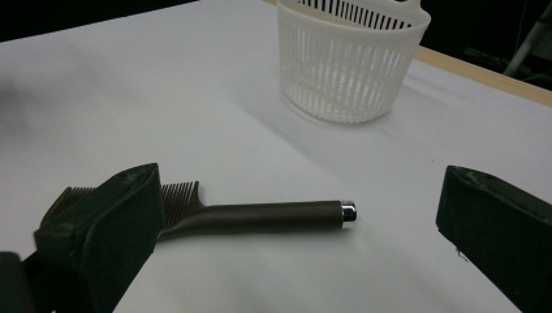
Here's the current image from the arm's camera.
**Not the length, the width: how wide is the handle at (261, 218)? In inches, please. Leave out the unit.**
0.7

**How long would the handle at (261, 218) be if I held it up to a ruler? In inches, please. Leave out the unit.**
4.5

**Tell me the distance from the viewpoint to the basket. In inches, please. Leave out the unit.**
8.4

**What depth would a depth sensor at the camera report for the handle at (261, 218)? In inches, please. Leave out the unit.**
7.2

